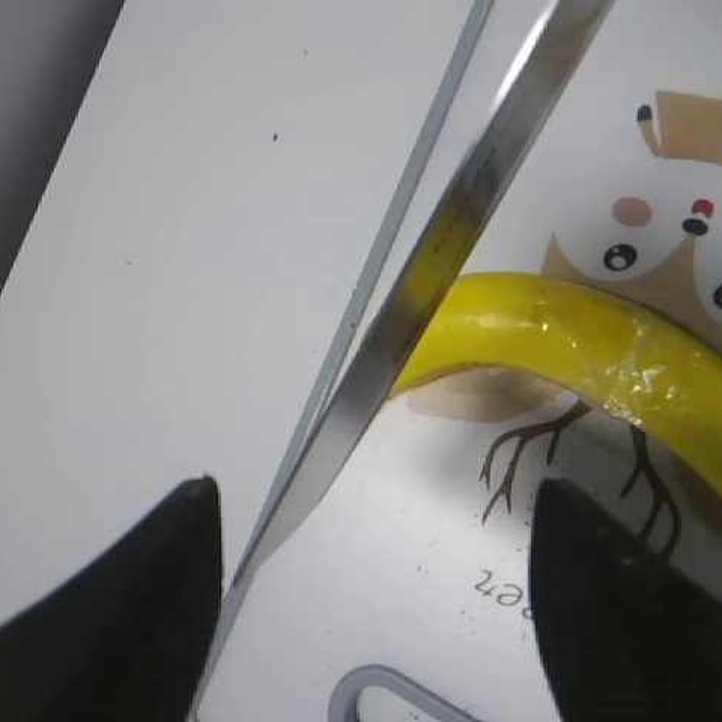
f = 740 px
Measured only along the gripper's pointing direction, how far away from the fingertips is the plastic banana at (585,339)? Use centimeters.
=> 12.0
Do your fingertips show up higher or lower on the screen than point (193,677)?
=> higher
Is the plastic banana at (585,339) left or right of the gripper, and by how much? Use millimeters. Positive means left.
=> -69
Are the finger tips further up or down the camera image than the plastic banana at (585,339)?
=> down
